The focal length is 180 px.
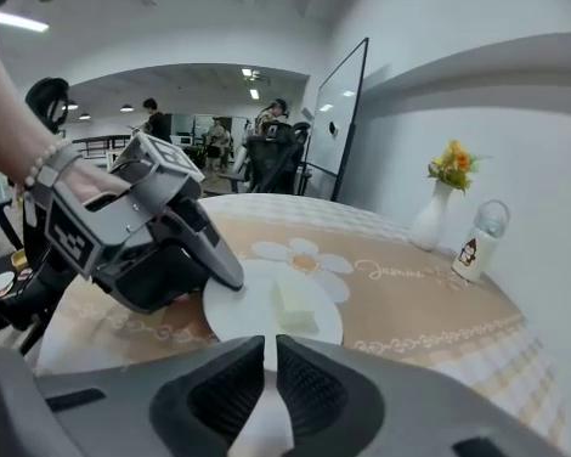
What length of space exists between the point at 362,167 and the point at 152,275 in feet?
4.987

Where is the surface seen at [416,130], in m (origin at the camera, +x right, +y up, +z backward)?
(0.689, 0.523, -0.809)

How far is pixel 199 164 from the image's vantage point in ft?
13.153

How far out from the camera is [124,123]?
13.148 feet

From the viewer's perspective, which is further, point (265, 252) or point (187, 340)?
point (265, 252)

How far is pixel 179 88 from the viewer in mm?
3803

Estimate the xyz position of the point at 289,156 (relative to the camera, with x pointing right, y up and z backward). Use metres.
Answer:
(0.029, 0.438, -1.078)

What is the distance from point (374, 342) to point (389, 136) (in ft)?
4.139

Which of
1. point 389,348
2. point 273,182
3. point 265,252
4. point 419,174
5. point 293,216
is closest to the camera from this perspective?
point 389,348

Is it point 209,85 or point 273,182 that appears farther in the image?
point 209,85

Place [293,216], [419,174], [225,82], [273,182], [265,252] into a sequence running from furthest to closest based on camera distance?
[225,82], [273,182], [419,174], [293,216], [265,252]

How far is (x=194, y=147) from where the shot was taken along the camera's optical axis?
12.490ft

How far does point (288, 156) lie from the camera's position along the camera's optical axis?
107.8cm

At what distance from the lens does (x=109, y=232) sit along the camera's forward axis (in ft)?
0.290

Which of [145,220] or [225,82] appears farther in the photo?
[225,82]

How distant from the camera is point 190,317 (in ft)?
0.502

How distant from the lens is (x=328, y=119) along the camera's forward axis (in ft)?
4.460

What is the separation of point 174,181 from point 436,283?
46.6cm

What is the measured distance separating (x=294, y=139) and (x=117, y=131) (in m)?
6.486

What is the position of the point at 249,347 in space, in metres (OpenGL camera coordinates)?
(-0.019, -0.064, -0.085)

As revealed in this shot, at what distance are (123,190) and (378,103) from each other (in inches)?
62.82

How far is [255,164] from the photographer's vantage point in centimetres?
159.1

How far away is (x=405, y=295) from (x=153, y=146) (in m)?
0.387
